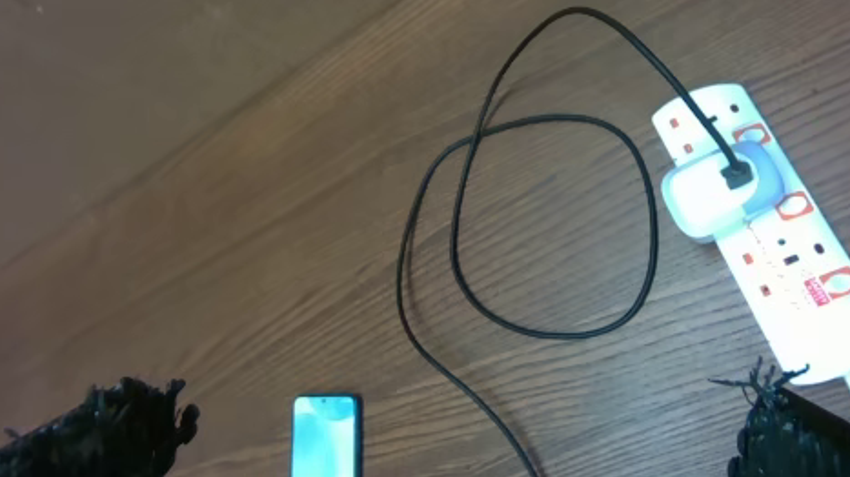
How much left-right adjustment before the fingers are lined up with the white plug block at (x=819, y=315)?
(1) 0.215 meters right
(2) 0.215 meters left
1
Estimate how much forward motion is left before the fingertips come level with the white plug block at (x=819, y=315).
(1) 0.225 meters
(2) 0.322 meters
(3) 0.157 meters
1
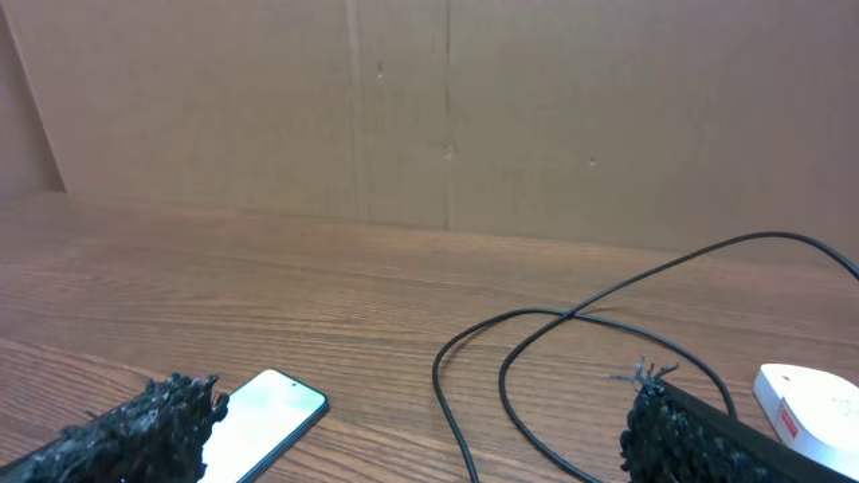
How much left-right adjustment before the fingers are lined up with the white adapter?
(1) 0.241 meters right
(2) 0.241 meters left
1
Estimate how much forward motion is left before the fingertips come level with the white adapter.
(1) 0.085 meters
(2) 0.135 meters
2
